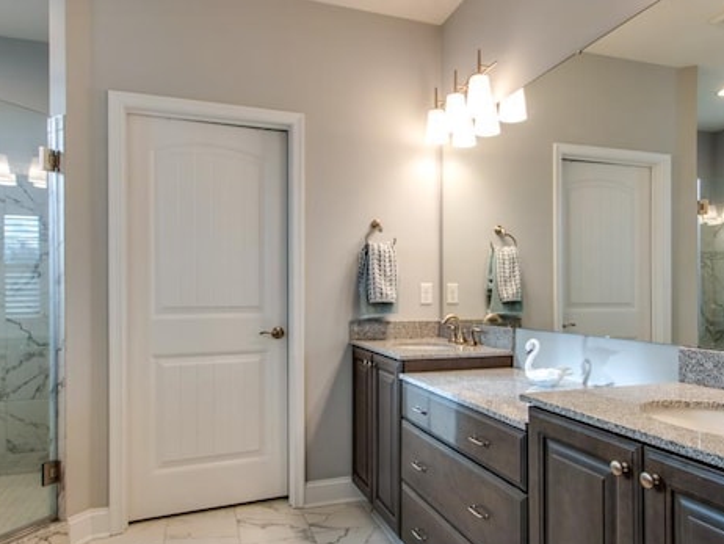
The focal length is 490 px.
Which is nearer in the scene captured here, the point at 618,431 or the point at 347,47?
the point at 618,431

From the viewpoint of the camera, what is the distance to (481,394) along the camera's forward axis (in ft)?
5.62

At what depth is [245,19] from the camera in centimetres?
258

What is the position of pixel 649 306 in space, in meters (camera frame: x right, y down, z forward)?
(0.97, 0.12, 1.67)

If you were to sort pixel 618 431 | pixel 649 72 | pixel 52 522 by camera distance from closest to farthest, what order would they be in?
pixel 618 431, pixel 649 72, pixel 52 522

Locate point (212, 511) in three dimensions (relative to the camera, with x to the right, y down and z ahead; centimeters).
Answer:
(-78, 125, 258)

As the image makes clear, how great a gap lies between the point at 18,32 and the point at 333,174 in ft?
6.94

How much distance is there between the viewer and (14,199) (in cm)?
260

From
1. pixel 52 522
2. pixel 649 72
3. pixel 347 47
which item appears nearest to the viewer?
pixel 649 72

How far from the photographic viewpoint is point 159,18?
2.43 m

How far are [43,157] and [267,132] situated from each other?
107cm

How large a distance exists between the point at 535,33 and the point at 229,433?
97.8 inches

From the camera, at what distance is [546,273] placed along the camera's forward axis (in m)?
2.15

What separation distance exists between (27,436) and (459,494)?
2369 millimetres

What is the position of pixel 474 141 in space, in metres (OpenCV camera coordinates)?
(0.59, -0.69, 2.59)

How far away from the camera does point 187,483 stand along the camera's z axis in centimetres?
255

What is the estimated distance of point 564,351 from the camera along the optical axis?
2059 mm

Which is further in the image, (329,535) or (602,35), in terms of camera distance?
(329,535)

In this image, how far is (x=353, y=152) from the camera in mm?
2763

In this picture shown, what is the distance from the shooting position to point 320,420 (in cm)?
271

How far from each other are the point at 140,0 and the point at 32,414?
222 cm

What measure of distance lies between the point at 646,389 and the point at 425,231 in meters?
1.64

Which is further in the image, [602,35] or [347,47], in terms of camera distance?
[347,47]
